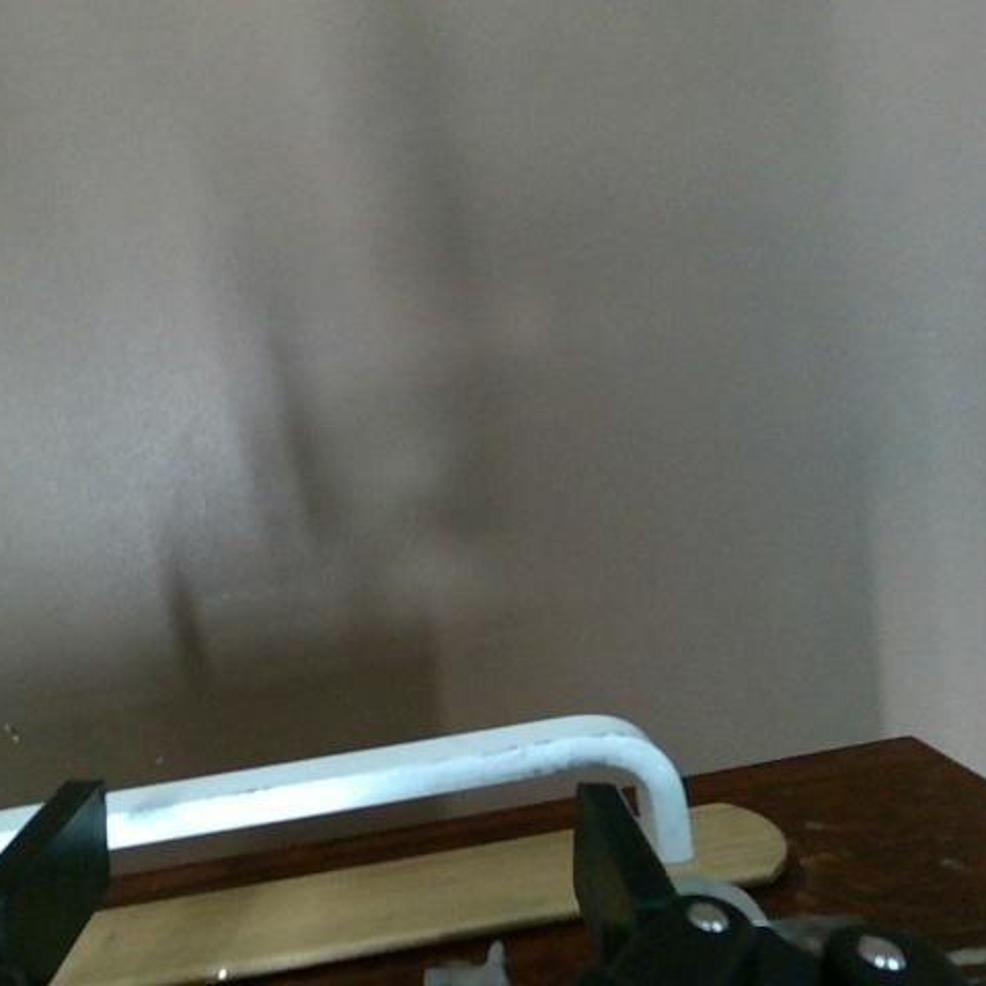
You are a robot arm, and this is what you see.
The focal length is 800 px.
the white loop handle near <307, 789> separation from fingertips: 0.3 in.
